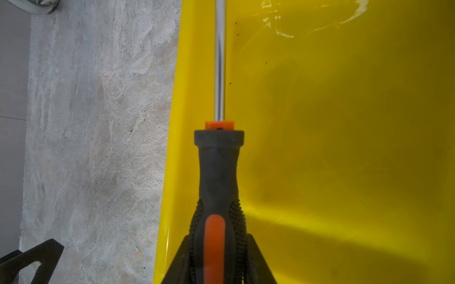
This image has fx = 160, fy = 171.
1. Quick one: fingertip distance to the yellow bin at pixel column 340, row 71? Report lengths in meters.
0.145 meters away.
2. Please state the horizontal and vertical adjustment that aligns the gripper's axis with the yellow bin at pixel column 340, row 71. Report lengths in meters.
Go 0.094 meters to the right and 0.082 meters up.
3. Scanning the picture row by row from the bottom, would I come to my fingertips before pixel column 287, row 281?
No.
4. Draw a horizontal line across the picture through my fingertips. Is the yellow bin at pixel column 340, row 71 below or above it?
The yellow bin at pixel column 340, row 71 appears above the fingertips in the picture.
